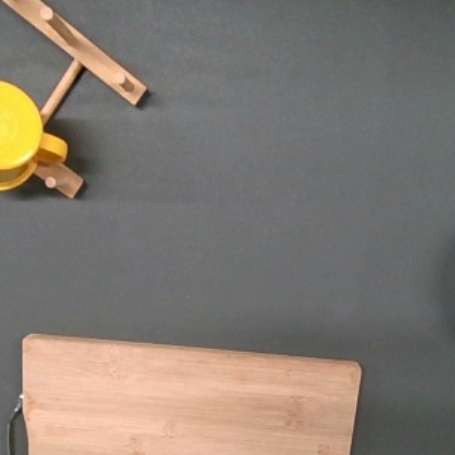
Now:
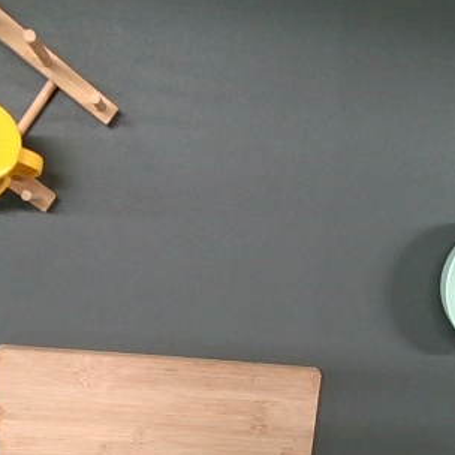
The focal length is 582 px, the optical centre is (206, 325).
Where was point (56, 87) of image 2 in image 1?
[82, 67]
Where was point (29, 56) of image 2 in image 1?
[52, 34]
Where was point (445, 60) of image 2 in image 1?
out of view
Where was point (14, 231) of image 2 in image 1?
[42, 218]
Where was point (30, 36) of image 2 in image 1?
[47, 14]
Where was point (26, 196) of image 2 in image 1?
[50, 183]
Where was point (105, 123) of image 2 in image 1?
[133, 104]
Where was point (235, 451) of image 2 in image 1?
[269, 447]
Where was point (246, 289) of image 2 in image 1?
[282, 279]
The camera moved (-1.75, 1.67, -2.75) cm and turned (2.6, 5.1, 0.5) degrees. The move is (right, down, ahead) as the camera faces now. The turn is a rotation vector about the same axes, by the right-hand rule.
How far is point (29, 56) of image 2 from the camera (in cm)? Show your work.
Same point in image 1: (52, 34)
Lens distortion: small
Without the rotation = (52, 34) rotated by (-2.6, -5.1, -0.5) degrees = (-3, 60)
Parallax in x = -3 - 29 = -32 px
Pixels from centre = -3 - 206 = -209 px
Depth = (focal length * move right - pixels from centre * move ahead) / parallax = (582 * (-1.75) - (-209) * (-2.75)) / (-32) = (-1018.5 - 574.75) / (-32) = -1593.25 / (-32) = 49.8 cm
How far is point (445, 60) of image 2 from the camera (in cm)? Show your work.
Same point in image 1: out of view, so can't triangulate
Estimated depth ≈ 54.8 cm
